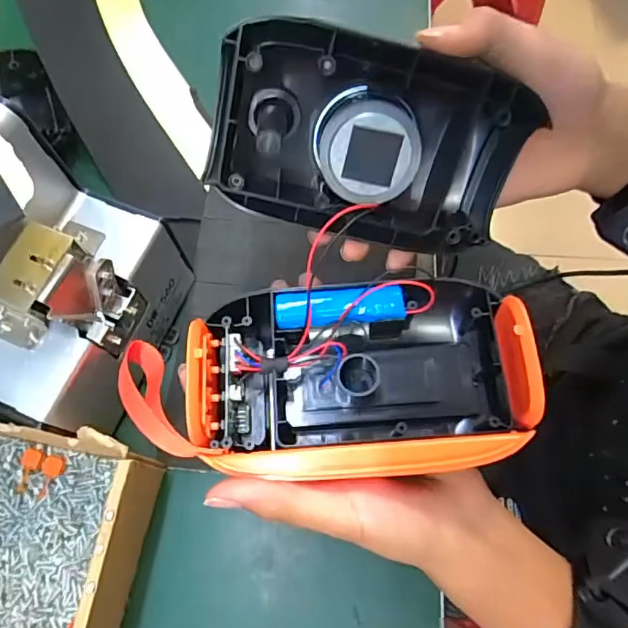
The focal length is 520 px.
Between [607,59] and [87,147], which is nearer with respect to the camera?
[87,147]

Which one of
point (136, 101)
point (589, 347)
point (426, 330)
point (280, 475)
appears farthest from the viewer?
point (589, 347)

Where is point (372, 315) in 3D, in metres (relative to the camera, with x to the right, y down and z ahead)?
(0.030, 0.001, 0.267)

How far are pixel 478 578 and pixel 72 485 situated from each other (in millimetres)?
228

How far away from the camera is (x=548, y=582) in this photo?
0.259 m

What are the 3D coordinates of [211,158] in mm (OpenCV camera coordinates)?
(-51, -77, 258)

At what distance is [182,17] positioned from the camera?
17.99 inches

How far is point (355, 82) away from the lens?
25.8cm

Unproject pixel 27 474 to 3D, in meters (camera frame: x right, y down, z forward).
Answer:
(-0.171, 0.095, 0.307)

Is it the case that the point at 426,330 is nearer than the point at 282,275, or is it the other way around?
the point at 426,330

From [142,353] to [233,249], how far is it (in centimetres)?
11.8

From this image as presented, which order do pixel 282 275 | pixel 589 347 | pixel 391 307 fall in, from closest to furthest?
pixel 391 307, pixel 282 275, pixel 589 347

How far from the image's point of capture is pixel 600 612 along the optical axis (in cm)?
26.2

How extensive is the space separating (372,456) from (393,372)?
0.062 meters

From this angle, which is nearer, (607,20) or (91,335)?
(91,335)

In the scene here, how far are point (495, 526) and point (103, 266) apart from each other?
24.0cm

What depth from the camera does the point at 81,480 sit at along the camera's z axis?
0.302 meters

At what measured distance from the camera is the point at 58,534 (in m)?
0.291

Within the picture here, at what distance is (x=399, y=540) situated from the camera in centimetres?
23.5

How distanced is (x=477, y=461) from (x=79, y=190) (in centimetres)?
25.6

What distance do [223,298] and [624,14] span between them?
167.6 centimetres

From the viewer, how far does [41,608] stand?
277 mm

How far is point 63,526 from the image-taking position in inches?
11.53
